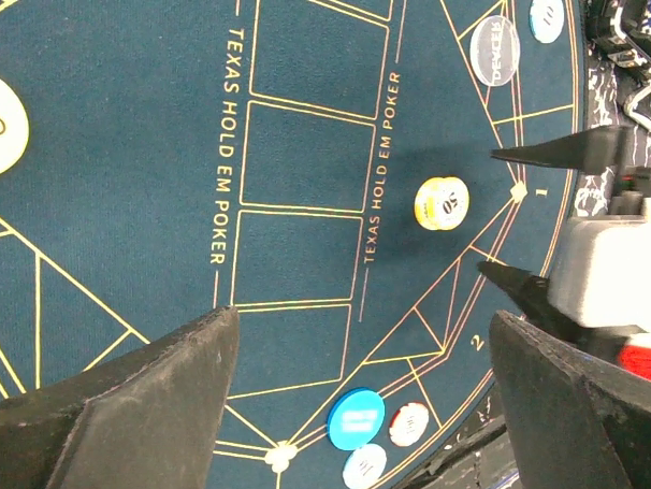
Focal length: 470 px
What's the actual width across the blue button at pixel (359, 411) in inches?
2.0 inches
